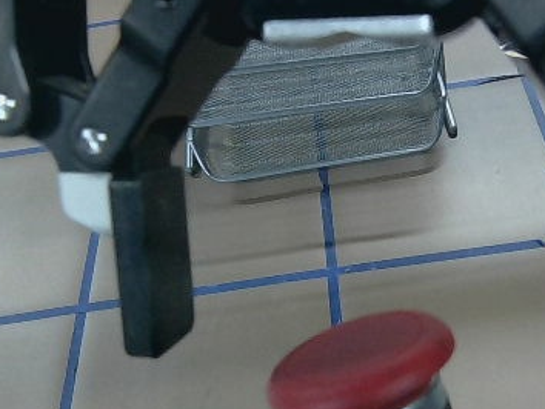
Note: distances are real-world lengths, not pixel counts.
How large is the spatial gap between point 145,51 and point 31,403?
0.51 meters

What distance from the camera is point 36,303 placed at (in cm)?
64.6

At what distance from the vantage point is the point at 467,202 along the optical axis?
62.9 centimetres

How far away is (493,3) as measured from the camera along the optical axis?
12.5 cm

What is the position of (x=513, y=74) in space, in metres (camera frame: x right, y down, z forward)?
(0.242, -0.131, 0.712)

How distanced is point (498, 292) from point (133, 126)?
480mm

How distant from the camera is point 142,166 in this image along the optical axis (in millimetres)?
155

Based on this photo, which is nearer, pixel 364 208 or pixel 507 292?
pixel 507 292

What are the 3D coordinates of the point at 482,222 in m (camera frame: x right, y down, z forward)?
(0.183, 0.015, 0.614)

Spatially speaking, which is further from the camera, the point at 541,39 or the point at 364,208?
the point at 364,208

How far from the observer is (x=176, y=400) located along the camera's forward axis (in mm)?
566

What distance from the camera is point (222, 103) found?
2.433 feet

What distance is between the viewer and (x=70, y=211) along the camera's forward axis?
6.27 inches

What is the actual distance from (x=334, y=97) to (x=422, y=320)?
580 millimetres

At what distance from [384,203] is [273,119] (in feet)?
0.50

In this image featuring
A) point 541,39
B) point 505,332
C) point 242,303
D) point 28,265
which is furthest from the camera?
point 28,265

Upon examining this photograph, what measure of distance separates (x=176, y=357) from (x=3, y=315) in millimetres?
164

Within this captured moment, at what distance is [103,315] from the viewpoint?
62.6 cm

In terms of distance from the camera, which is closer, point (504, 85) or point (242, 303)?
point (242, 303)

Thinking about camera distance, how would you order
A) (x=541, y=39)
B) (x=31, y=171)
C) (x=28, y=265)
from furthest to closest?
(x=31, y=171) → (x=28, y=265) → (x=541, y=39)

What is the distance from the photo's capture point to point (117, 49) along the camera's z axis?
0.15 m

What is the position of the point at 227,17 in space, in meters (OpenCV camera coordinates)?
(-0.008, -0.035, 0.138)

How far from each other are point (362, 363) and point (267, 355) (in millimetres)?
433
